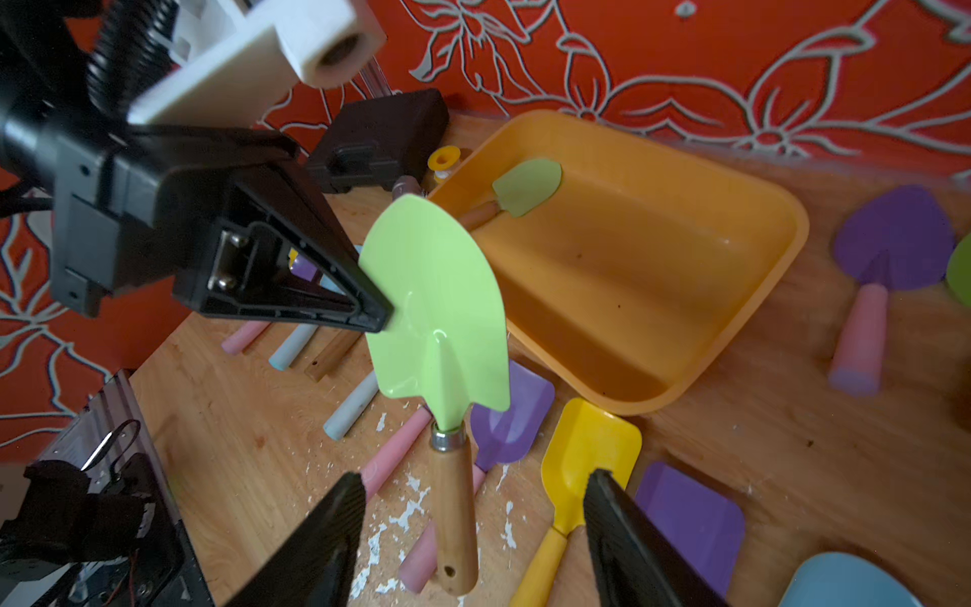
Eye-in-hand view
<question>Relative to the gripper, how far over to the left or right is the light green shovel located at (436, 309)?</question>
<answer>From here, 1.9cm to the left.</answer>
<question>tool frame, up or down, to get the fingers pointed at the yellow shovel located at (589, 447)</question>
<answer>Move down.</answer>
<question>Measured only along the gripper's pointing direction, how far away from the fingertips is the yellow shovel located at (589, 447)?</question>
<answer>Looks like 15.4cm.</answer>
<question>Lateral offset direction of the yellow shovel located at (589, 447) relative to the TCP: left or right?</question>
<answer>Confirmed: right.</answer>
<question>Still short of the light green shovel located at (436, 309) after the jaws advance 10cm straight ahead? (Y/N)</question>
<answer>N</answer>
